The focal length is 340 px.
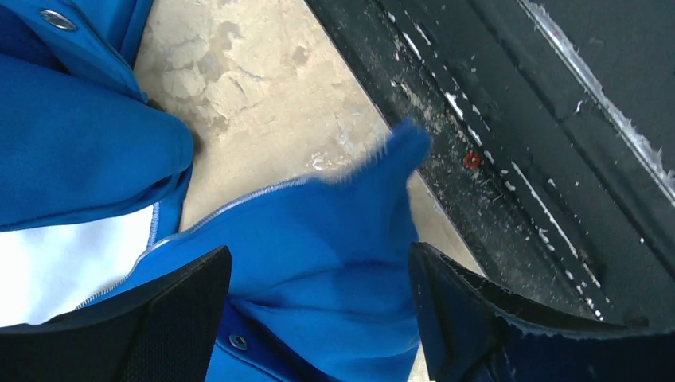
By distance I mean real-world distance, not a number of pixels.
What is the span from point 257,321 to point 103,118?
0.157 metres

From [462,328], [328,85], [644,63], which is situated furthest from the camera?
[328,85]

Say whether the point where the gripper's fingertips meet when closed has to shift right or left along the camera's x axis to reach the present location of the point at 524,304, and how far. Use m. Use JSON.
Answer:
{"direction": "right", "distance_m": 0.054}

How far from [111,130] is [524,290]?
266 mm

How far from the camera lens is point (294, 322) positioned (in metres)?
0.214

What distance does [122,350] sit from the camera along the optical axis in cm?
7.2

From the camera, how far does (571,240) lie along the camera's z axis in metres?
0.188

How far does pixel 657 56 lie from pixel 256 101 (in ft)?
0.768

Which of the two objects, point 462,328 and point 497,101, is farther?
point 497,101

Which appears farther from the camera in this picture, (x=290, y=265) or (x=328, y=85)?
(x=328, y=85)

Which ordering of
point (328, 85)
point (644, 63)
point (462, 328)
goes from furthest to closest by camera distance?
point (328, 85)
point (644, 63)
point (462, 328)

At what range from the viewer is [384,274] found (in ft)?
0.649

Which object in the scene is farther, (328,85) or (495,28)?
(328,85)

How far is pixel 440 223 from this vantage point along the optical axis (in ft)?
0.696

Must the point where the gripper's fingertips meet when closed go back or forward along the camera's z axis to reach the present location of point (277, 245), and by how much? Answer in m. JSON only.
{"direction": "forward", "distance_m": 0.060}

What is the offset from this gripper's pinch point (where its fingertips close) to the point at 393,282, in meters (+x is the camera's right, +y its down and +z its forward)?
(0.037, 0.027, 0.048)

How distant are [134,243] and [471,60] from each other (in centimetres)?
29.5

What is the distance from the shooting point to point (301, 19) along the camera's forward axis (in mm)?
239

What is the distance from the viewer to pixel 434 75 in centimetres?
20.8

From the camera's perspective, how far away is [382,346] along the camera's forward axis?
0.201 m

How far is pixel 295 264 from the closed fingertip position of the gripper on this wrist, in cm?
6.7

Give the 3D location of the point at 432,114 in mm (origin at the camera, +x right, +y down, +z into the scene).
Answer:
(60, -52, 226)

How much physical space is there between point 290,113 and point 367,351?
0.539 ft

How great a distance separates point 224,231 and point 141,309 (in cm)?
14.0

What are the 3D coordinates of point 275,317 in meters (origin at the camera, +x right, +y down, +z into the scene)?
(-0.042, 0.081, 0.220)

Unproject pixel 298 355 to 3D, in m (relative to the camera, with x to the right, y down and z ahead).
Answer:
(-0.028, 0.106, 0.222)

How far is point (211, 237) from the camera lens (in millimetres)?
220
